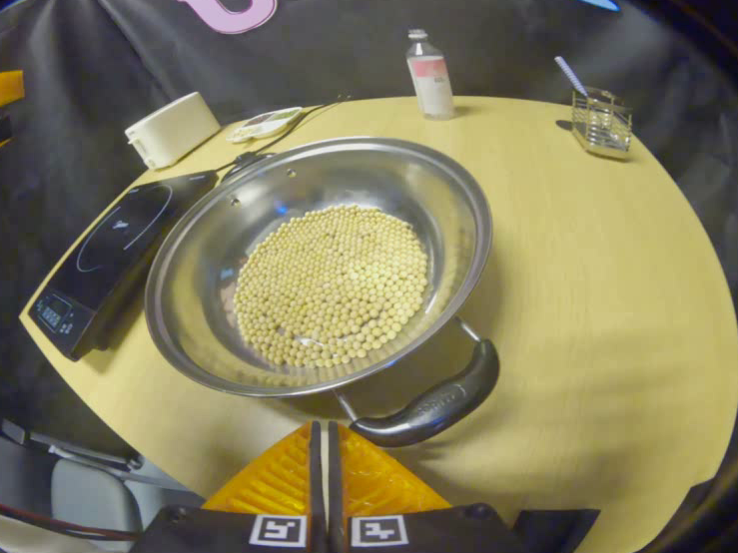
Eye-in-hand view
Operator: Is the point at <265, 169> located more distant from the camera compared to the point at <342, 340>?
Robot: yes
Operator: Is the point at <418, 434> located more distant from the camera compared to the point at <260, 513>?
Robot: yes
Operator: Is the point at <254, 81> located more distant from the camera compared to the point at <65, 303>?
Robot: yes
Operator: How far apart are the point at <342, 284> and the point at <342, 340> in real space, point to point?
Robot: 5.8cm
Operator: Less than 57cm between the lens and the point at <342, 284>?
Robot: yes
Operator: Quick check: how far is the point at <254, 81> from the point at <265, 169>?
Robot: 58.4cm
Operator: Any idea how far the point at <418, 434> is from the point at <260, 513>?
Robot: 8.4cm
